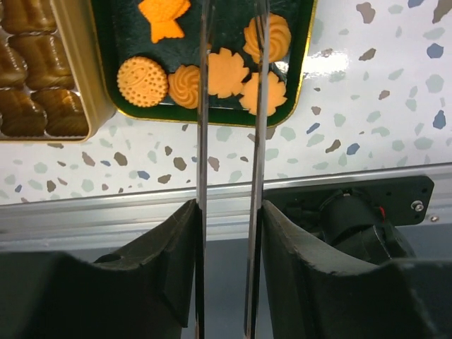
- Which way does the dark green tray seen at (123,30) have to go in the picture to reach the swirl cookie seen at (184,81)? Up or down?
- down
- Is the measured width of the round cookie seen at (142,78) below 2 centimeters?
- no
- How far should the dark green tray seen at (123,30) move left/right, up/down and forward/back, in the camera's frame, to reach where the round cookie seen at (142,78) is?
- right by 1 centimeter; down by 4 centimeters; forward by 1 centimeter
